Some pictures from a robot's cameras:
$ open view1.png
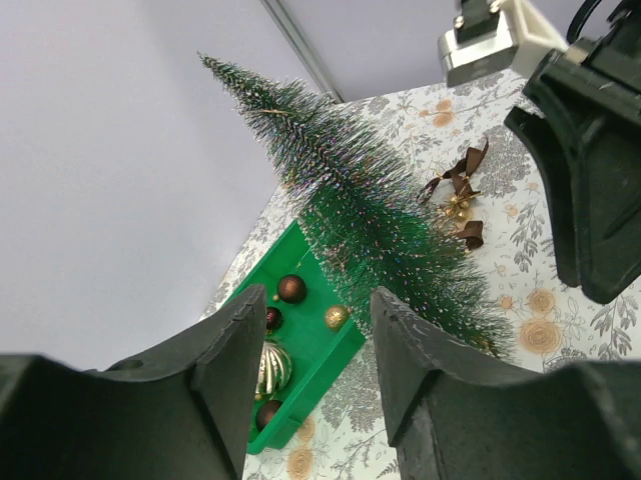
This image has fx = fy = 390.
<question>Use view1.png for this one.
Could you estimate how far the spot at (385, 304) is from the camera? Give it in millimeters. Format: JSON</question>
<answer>{"result_mm": 121}</answer>
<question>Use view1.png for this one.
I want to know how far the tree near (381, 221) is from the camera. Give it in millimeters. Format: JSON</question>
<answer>{"result_mm": 287}</answer>
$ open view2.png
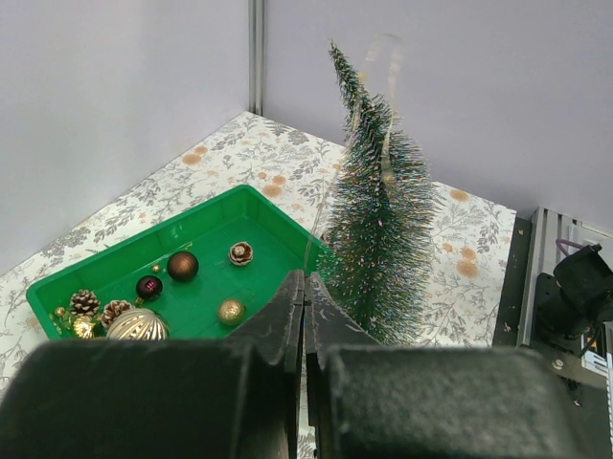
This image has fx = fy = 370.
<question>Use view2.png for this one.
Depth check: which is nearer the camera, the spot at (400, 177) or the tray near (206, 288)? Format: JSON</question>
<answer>{"result": "spot at (400, 177)"}</answer>
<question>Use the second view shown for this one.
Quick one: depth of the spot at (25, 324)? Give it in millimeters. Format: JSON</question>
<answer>{"result_mm": 517}</answer>
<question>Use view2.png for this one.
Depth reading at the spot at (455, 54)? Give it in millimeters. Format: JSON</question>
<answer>{"result_mm": 721}</answer>
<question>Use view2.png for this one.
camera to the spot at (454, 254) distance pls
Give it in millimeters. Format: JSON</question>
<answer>{"result_mm": 695}</answer>
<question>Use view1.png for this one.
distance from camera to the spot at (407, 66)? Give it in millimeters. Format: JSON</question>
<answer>{"result_mm": 834}</answer>
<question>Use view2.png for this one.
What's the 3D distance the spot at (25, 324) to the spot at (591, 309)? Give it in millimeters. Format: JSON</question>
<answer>{"result_mm": 788}</answer>
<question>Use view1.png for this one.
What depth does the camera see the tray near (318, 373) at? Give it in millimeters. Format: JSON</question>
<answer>{"result_mm": 491}</answer>
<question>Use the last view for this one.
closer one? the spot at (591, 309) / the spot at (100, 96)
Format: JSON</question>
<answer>{"result": "spot at (591, 309)"}</answer>
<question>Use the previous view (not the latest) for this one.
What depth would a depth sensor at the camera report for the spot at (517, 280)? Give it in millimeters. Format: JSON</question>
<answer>{"result_mm": 472}</answer>
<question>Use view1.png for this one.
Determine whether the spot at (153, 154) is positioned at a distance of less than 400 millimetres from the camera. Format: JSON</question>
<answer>{"result": false}</answer>
